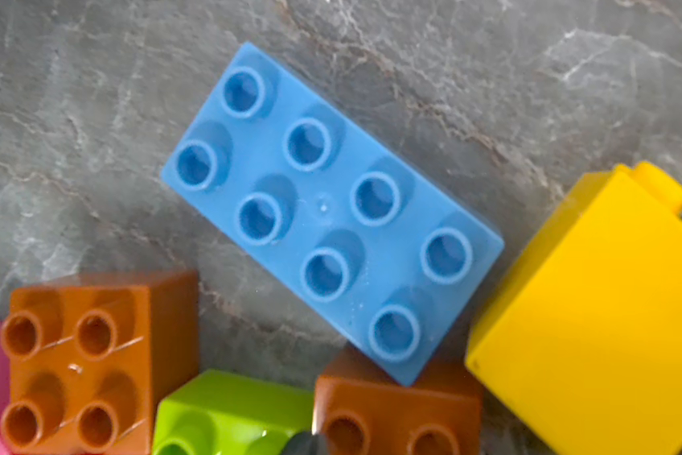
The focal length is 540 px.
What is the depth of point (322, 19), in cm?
12.6
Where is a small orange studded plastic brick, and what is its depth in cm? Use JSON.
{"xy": [100, 336], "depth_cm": 10.9}
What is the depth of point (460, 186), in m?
0.12
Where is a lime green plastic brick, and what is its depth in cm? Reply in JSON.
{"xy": [228, 419], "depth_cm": 10.4}
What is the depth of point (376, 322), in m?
0.10
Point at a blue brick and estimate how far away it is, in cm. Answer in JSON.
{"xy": [335, 215], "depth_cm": 10.3}
